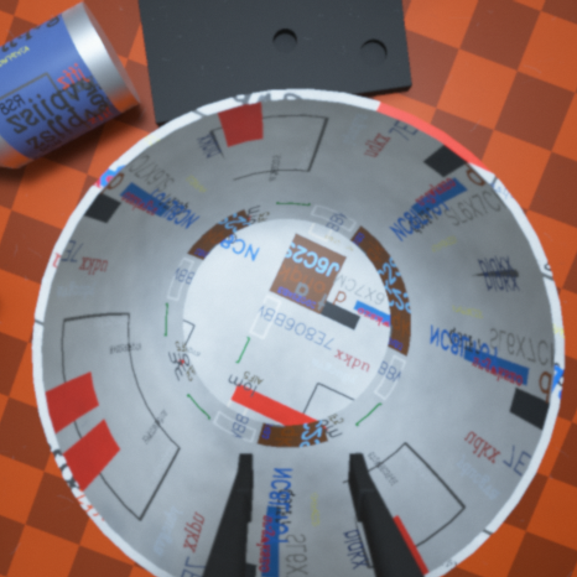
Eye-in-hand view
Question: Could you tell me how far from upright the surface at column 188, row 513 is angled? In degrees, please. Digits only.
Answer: 4

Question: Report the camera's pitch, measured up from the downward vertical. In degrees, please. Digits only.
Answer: 2

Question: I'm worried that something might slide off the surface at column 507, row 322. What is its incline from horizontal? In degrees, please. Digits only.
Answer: 88

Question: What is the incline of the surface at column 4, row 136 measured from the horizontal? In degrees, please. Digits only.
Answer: 51

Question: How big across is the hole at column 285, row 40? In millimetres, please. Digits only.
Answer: 18

